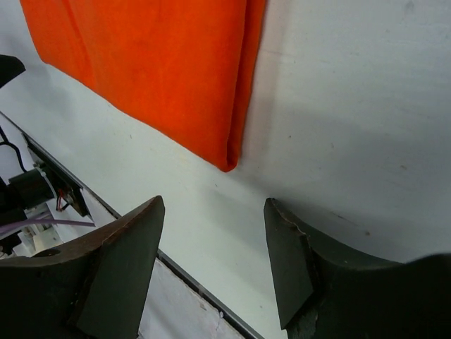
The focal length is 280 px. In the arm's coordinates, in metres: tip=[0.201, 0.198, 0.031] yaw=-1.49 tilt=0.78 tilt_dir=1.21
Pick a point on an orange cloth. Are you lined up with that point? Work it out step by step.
Orange cloth: pixel (171, 61)
Going straight down, the gripper lands at: (237, 188)
Gap right in the picture ≈ -0.026 m
Gap up in the picture ≈ 0.069 m
Picture right, in the arm's axes = (cos(yaw), sin(yaw)) = (cos(-1.49), sin(-1.49)) = (0.081, -0.997)
Picture up, in the arm's axes = (-sin(yaw), cos(yaw)) = (0.997, 0.081)
Move = gap right * picture right + gap up * picture up = -0.026 * (0.081, -0.997) + 0.069 * (0.997, 0.081) = (0.067, 0.032) m
Target = tip + move = (0.201, 0.198) + (0.067, 0.032) = (0.268, 0.230) m
Distance to move = sqrt(0.067^2 + 0.032^2) = 0.074 m
Lined up (within 0.02 m)? 0.074 >= 0.02, so no
